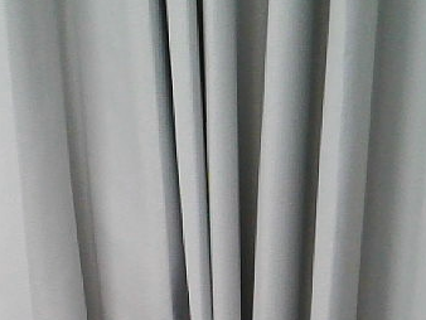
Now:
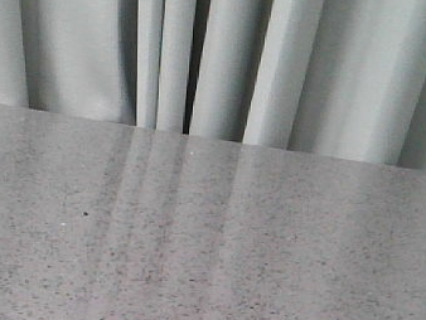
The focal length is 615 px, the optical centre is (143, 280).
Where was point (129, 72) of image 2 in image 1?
out of view
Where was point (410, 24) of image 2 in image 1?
out of view
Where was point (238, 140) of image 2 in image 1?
out of view
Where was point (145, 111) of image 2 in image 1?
out of view
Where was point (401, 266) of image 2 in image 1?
out of view
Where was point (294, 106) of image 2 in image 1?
out of view
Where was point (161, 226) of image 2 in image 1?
out of view
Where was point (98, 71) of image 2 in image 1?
out of view
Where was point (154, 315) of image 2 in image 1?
out of view
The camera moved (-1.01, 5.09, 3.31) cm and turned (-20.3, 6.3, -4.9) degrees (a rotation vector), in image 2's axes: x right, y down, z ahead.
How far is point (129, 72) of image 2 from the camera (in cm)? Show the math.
Same point in image 1: out of view, so can't triangulate
Estimated depth ≈ 65.1 cm
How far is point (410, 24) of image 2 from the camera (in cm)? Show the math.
Same point in image 1: out of view, so can't triangulate
Estimated depth ≈ 58.4 cm
